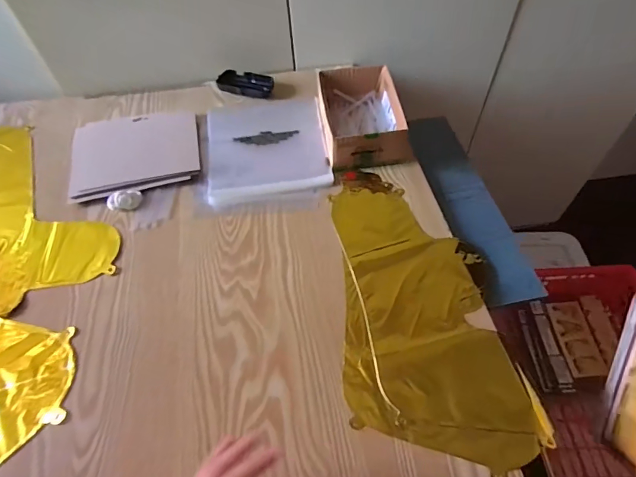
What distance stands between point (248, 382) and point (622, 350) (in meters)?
0.492

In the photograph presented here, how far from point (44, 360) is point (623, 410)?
73.4 centimetres

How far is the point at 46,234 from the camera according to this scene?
634mm

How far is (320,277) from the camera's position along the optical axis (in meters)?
0.554

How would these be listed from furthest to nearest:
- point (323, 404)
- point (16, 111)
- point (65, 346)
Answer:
point (16, 111) > point (65, 346) > point (323, 404)

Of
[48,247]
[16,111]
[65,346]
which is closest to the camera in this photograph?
[65,346]

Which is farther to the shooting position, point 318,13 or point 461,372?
point 318,13

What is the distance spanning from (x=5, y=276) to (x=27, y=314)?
0.272ft

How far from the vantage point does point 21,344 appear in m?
0.516

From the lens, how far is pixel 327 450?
421 mm

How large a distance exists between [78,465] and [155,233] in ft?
1.046

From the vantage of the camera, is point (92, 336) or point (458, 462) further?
point (92, 336)

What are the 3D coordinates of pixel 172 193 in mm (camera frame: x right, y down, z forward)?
(-237, -73, 658)

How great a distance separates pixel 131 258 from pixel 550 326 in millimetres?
862

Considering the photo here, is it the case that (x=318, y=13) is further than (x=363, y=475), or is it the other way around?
(x=318, y=13)

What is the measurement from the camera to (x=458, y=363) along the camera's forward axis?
0.464m

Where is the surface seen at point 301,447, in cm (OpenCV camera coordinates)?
(-1.8, 23.0, 42.4)

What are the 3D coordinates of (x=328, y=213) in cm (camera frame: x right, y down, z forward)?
(1.8, -3.7, 61.5)

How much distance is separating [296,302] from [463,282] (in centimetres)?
23.1

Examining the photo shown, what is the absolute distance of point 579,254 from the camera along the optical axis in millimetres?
996

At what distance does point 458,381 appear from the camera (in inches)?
17.76

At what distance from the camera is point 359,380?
0.463 meters

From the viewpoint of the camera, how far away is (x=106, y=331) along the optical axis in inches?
20.56
